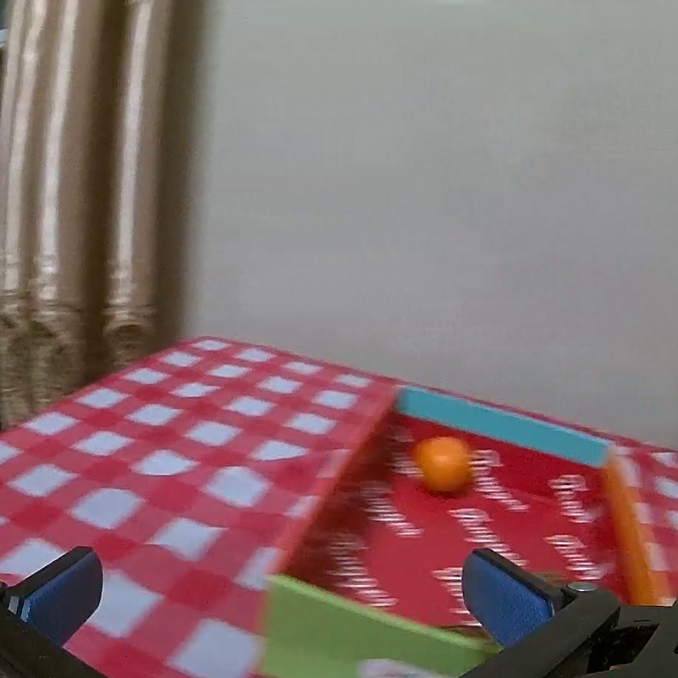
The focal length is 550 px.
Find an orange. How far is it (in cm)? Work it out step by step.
Pixel: (441, 460)
Edge pixels: (440, 437), (443, 493)
Size in the image = sqrt((443 - 440)**2 + (493 - 437)**2) = 56 px
Physical size ~ 3.7 cm
Depth = focal length * physical size / size in the image = 550 * 3.7 / 56 = 36.3 cm
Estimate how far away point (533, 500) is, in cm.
36.6
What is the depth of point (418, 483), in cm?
37.5
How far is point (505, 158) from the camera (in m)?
0.497
